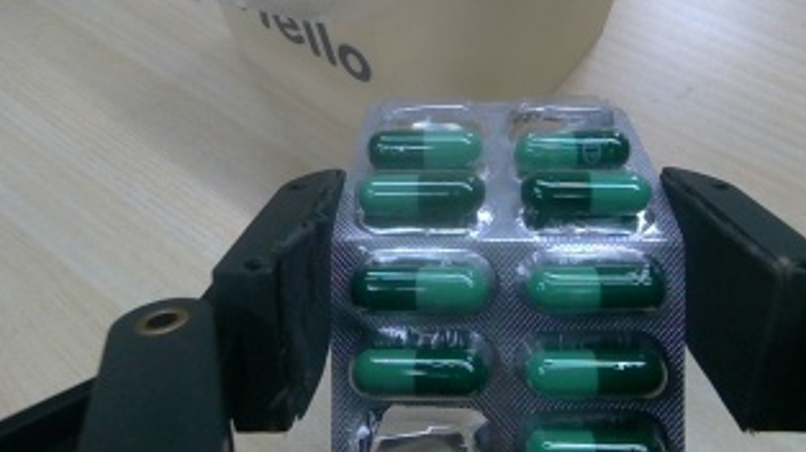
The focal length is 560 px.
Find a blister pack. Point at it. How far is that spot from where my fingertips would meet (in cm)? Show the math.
Where the fingertips would meet: at (492, 199), depth ~ 11.2 cm
Blister pack: at (506, 247), depth ~ 7.9 cm
Ahead = object depth - fingertip depth = 7.9 - 11.2 = -3.3 cm
Right of the fingertips ~ -0.1 cm
Down from the fingertips ~ 0.5 cm
Total distance = sqrt(ahead**2 + right**2 + down**2) = sqrt((-3.3)**2 + (-0.1)**2 + 0.5**2) = 3.3 cm
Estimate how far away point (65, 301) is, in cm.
18.5
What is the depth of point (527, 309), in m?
0.078
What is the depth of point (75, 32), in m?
0.263
